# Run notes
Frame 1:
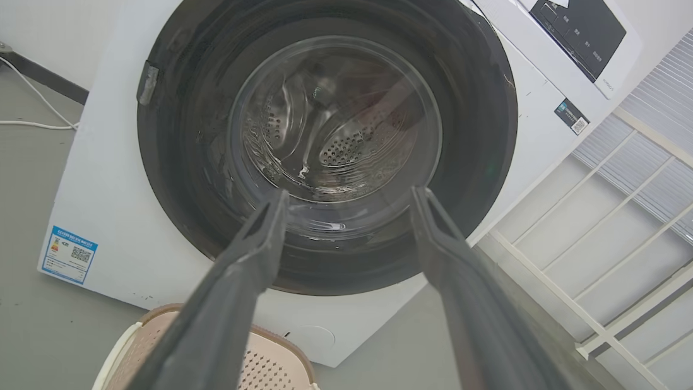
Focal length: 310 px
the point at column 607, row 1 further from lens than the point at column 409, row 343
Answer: No
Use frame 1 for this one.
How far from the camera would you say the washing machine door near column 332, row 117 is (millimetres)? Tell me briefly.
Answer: Estimated at 460 mm.
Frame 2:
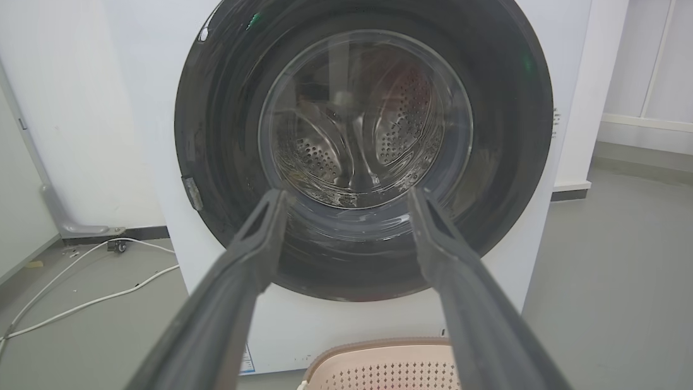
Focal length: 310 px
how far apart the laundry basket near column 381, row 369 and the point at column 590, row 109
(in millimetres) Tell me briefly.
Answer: They're about 1142 mm apart.
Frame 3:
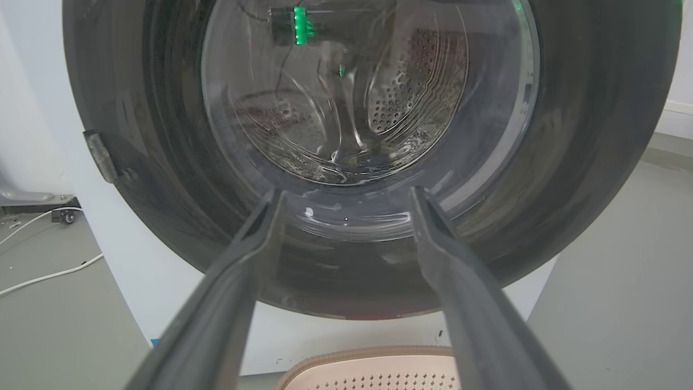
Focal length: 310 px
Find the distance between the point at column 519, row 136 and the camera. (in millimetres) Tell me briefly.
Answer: About 316 mm from the camera.
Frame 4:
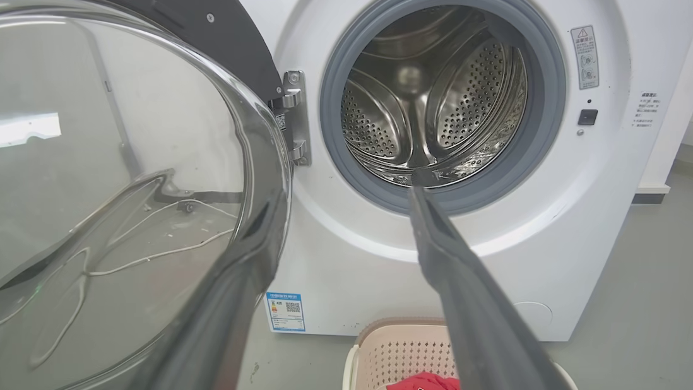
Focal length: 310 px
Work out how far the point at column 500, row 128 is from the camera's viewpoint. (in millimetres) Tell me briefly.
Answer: The camera is 469 mm from the point at column 500, row 128.
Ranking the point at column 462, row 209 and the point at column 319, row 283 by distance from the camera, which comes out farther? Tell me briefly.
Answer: That would be the point at column 319, row 283.
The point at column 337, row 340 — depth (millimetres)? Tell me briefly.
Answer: It's 667 mm away.
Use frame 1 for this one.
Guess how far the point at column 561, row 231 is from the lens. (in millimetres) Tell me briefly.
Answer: 1771 mm, roughly.
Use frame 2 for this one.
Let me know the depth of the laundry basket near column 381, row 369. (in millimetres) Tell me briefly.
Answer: The laundry basket near column 381, row 369 sits about 553 mm away.
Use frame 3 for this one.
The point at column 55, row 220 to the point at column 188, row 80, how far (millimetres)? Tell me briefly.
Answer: Roughly 967 mm.
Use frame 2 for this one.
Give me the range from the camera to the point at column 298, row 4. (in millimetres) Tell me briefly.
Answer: Its depth is about 329 mm.
